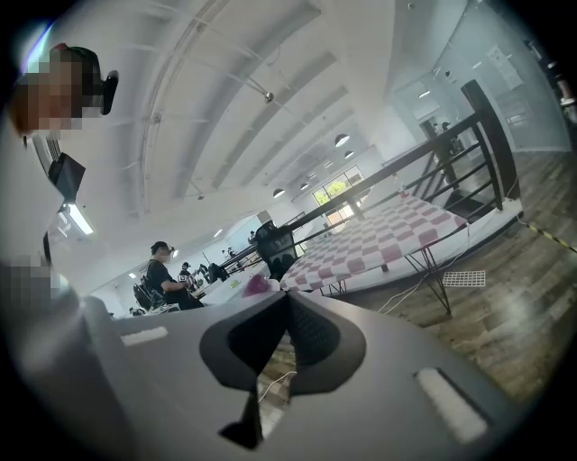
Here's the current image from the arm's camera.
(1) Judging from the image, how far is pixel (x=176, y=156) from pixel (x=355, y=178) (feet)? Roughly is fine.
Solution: 24
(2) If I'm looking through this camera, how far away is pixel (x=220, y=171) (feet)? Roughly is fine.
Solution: 15
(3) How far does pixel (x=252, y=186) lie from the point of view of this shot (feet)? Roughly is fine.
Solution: 21
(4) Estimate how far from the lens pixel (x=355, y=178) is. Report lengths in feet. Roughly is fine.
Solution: 21
